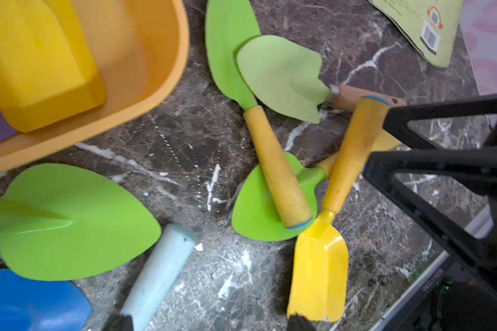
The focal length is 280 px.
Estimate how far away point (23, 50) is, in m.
0.166
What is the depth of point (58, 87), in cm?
18.1
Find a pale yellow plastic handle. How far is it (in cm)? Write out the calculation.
Pixel: (280, 178)
Edges: (248, 109), (300, 224)
Span in pixels = sqrt((300 - 248)^2 + (224 - 109)^2) = 126 px
Real span ≈ 9.9 cm
Depth = focal length * real span / span in pixels = 280 * 9.9 / 126 = 22.0 cm
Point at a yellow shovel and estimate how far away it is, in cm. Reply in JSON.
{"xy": [14, 15], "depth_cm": 16.1}
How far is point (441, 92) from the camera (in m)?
0.381
